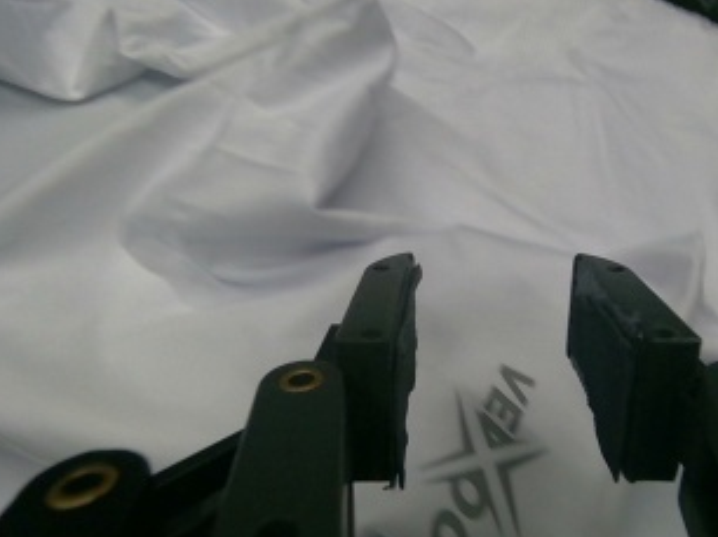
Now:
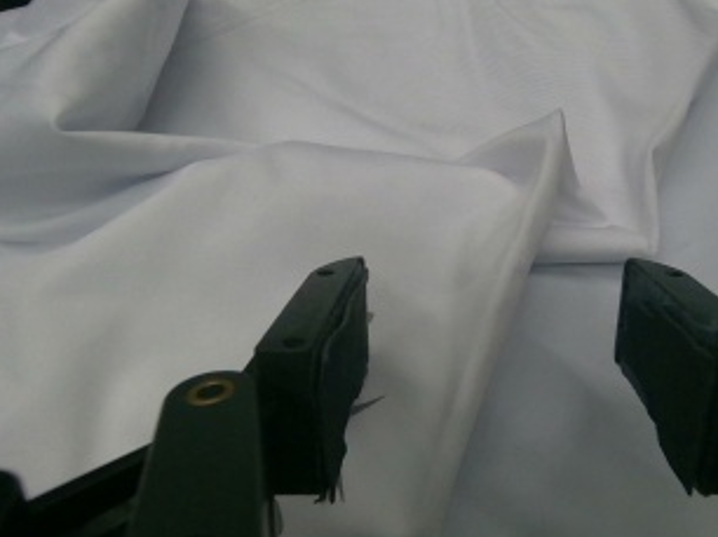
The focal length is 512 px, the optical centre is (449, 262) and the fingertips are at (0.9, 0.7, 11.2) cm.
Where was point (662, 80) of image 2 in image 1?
out of view
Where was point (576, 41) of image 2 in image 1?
[695, 160]
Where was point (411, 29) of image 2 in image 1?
[552, 132]
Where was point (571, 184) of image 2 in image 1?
[701, 294]
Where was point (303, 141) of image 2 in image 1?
[469, 226]
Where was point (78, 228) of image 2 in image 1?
[289, 279]
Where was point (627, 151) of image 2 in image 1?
out of view
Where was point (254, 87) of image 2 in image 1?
[421, 170]
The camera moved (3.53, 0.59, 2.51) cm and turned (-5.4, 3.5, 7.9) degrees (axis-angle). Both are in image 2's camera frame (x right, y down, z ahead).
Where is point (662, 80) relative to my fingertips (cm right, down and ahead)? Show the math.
In image 1: out of view, so can't triangulate
Depth ≈ 17.9 cm
Right of the camera = (x - centre x) * depth / focal length = (662 - 449) * 17.9 / 512 = 7.4 cm
Down from the camera = (y - centre y) * depth / focal length = (80 - 262) * 17.9 / 512 = -6.4 cm
From the fingertips = (right, down, depth) - fingertips = (7.4, -6.4, 17.9) - (0.9, 0.7, 11.2) = (6.5, -7.1, 6.7) cm
Would the fingertips close on that exact spot? no
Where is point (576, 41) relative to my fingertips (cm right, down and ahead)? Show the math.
In image 1: (695, 160)
Lens distortion: small
With the camera's turn undone = (695, 160) rotated by (5.4, -3.5, -7.9) degrees = (644, 81)
Disparity in x = 644 - 576 = 68 px
Pixels from centre = 644 - 449 = 195 px
Depth = (focal length * move right - pixels from centre * move ahead) / disparity = (512 * 3.53 - 195 * 2.51) / 68 = (1807.36 - 489.45) / 68 = 1317.91 / 68 = 19.4 cm
Right of the camera = (x - centre x) * depth / focal length = (576 - 449) * 19.4 / 512 = 4.8 cm
Down from the camera = (y - centre y) * depth / focal length = (41 - 262) * 19.4 / 512 = -8.4 cm
From the fingertips = (right, down, depth) - fingertips = (4.8, -8.4, 19.4) - (0.9, 0.7, 11.2) = (3.9, -9.1, 8.2) cm
Would the fingertips close on that exact spot? no
